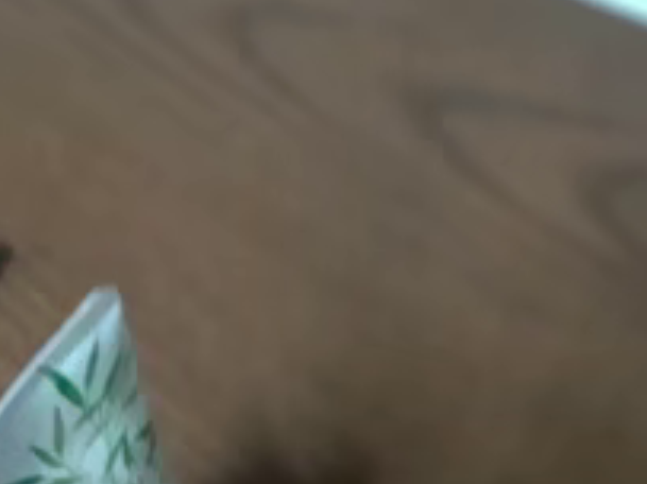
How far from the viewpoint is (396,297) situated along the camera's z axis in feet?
1.485

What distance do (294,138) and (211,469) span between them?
16.8 centimetres

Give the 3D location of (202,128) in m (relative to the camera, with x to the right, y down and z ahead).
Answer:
(-0.060, -0.055, 0.504)

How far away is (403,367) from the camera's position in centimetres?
43.5

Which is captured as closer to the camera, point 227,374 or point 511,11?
point 227,374

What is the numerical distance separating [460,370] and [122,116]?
0.682 ft

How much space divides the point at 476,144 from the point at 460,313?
0.090 metres

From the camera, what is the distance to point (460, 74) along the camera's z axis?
0.517 metres

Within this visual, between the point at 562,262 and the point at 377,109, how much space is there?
116 millimetres

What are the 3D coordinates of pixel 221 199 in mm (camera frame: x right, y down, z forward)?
(-48, -20, 482)

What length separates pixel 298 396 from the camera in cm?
42.9

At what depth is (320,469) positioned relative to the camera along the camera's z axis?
41.2cm

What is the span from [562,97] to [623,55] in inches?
1.55

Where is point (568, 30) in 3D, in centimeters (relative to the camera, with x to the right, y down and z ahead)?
(11.9, -10.4, 52.9)

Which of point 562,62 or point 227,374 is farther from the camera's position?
point 562,62

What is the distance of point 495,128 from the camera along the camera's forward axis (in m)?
0.499

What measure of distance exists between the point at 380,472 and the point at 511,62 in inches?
8.67

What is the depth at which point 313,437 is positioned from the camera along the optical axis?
1.377 ft

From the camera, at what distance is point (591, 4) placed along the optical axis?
536 mm

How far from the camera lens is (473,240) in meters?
0.468
